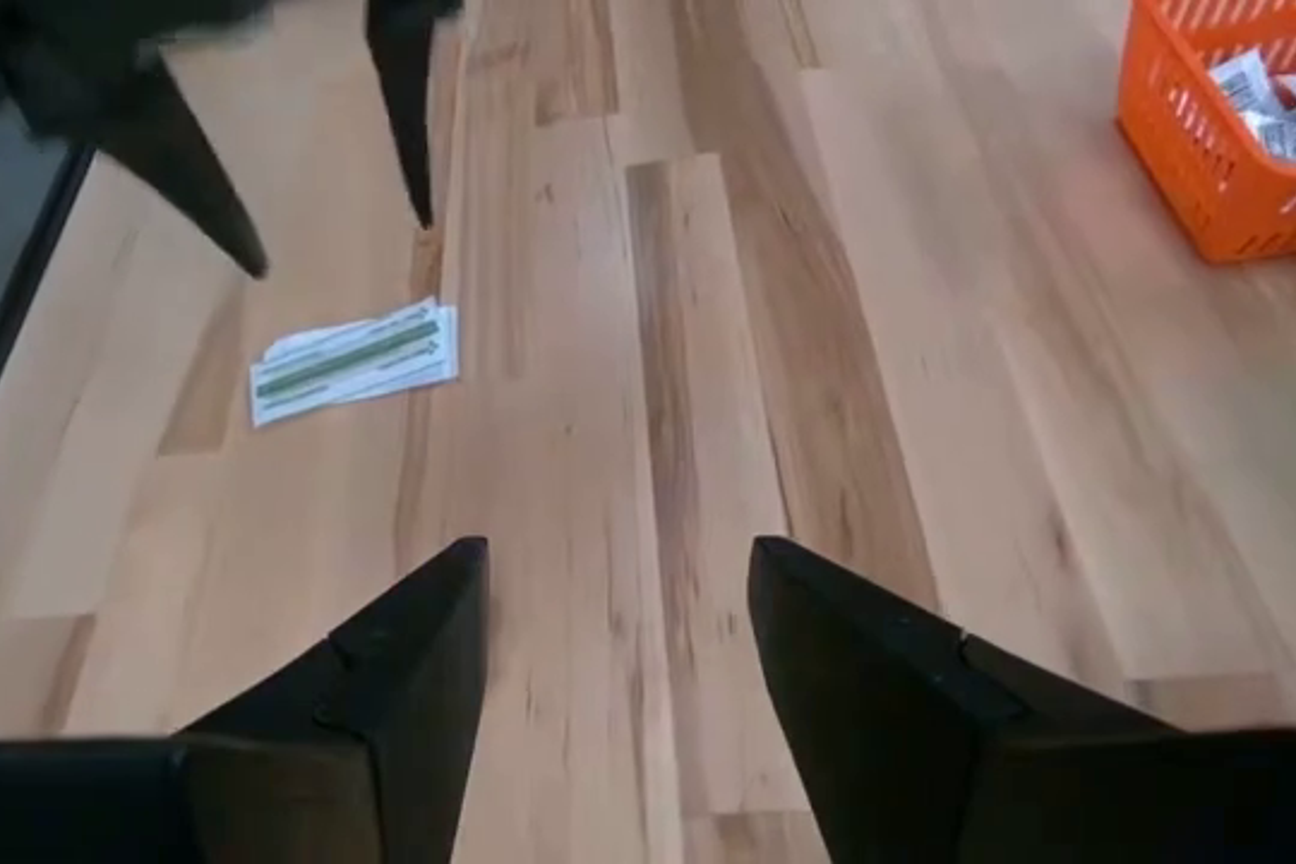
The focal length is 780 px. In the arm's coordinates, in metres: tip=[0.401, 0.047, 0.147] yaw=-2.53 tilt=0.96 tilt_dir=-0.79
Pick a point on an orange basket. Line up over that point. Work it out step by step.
Orange basket: pixel (1239, 193)
Where the gripper would land: (708, 765)
Offset right in the picture ~ 0.192 m
Offset up in the picture ~ 0.162 m
Picture right, in the arm's axes = (cos(yaw), sin(yaw)) = (cos(-2.53), sin(-2.53)) = (-0.819, -0.574)
Picture up, in the arm's axes = (-sin(yaw), cos(yaw)) = (0.574, -0.819)
Move = offset right * picture right + offset up * picture up = 0.192 * (-0.819, -0.574) + 0.162 * (0.574, -0.819) = (-0.064, -0.243) m
Goal = tip + move = (0.401, 0.047) + (-0.064, -0.243) = (0.337, -0.196) m
Length of the move = sqrt((-0.064)**2 + (-0.243)**2) = 0.251 m
Lined up to begin with (within 0.02 m)? 0.251 >= 0.02, so no
